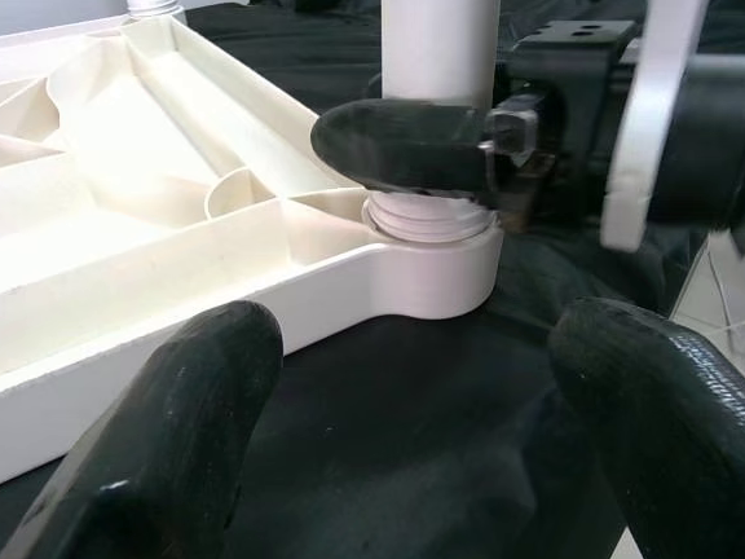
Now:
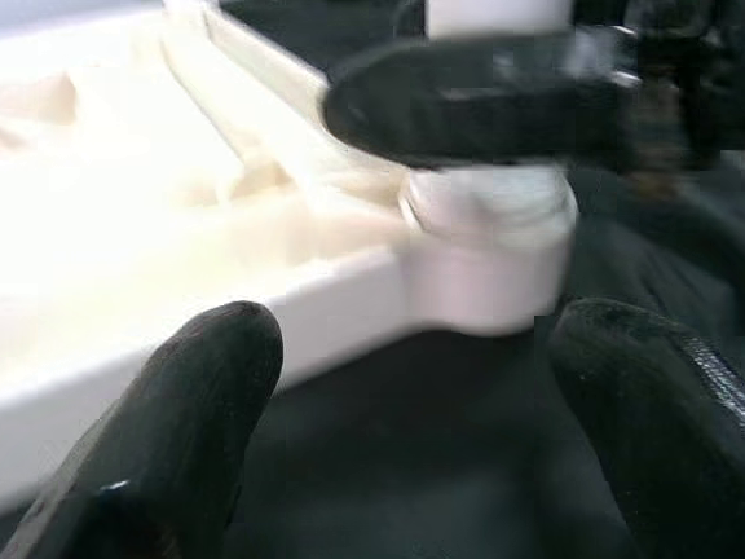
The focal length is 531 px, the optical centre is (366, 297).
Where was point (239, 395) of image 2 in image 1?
on the gripper
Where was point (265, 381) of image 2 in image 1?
on the gripper
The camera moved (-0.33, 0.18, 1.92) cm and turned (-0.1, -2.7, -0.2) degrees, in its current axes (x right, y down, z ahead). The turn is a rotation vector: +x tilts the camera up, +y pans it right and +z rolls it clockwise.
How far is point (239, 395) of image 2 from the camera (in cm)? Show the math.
Match in image 1: it moves with the camera, so can't triangulate
Depth by eye ≈ 7.8 cm
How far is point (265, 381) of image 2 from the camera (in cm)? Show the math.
Match in image 1: it moves with the camera, so can't triangulate
Depth by eye ≈ 9.2 cm
